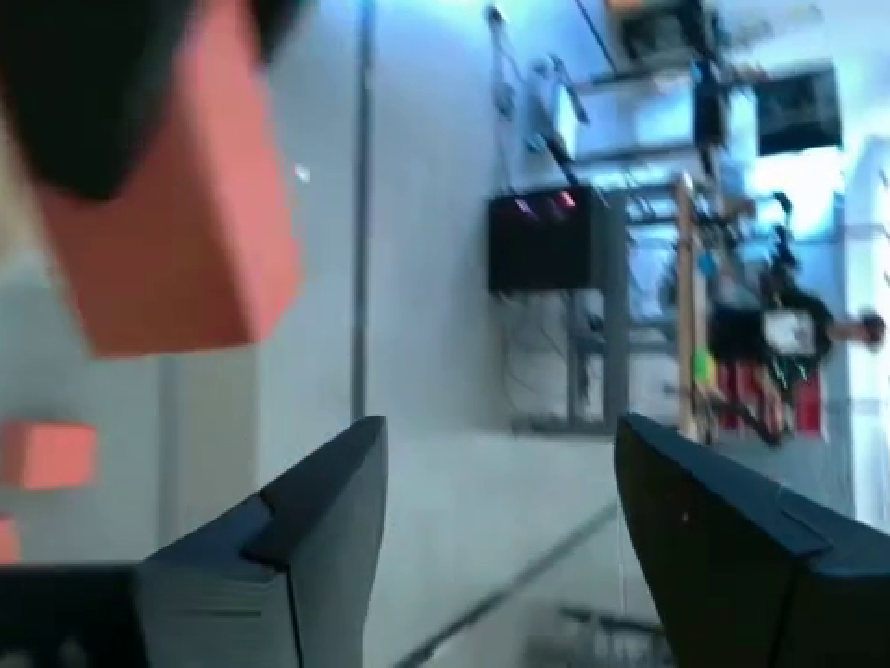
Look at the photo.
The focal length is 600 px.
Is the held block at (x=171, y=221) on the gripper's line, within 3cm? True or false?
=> False
